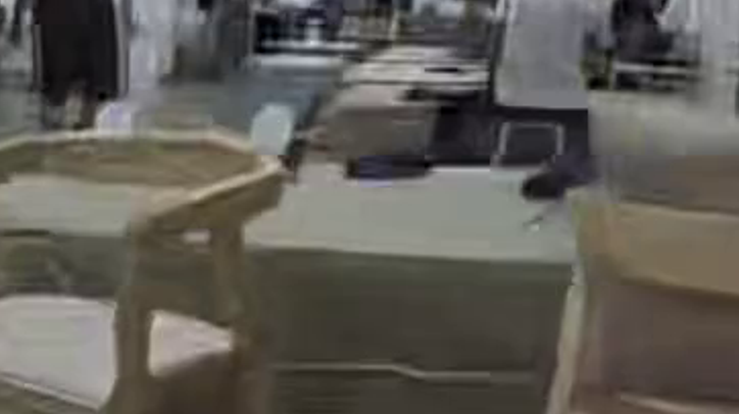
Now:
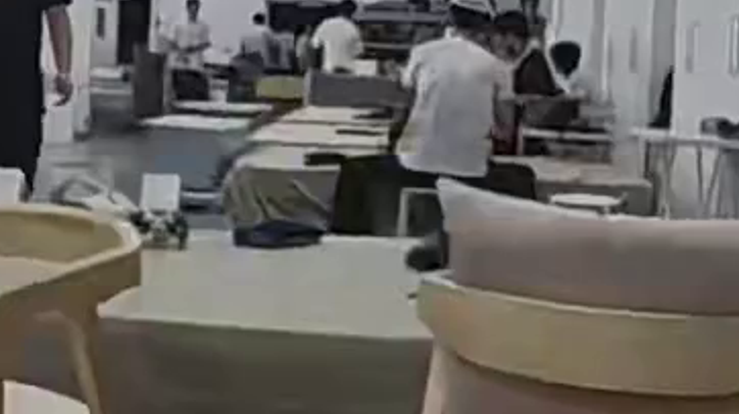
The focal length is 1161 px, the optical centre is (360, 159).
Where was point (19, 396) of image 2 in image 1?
[158, 320]
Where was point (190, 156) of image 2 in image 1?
[289, 94]
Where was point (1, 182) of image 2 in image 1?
[115, 117]
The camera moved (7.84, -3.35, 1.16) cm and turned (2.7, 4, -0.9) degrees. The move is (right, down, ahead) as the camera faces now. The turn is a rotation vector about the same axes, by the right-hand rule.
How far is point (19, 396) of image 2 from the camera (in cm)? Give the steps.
Match in image 1: (158, 320)
Lens distortion: too large to triangulate
Estimated depth ≈ 167.0 cm
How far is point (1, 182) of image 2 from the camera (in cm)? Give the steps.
Match in image 1: (115, 117)
Lens distortion: too large to triangulate
Estimated depth ≈ 300.2 cm
